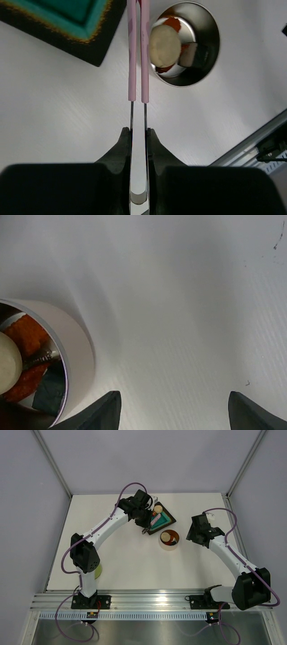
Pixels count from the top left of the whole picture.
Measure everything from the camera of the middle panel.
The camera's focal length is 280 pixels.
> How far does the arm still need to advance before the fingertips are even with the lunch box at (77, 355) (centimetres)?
Something like 7.0 centimetres.
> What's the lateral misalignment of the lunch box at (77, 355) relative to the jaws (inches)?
Best guess: 3.1 inches left.
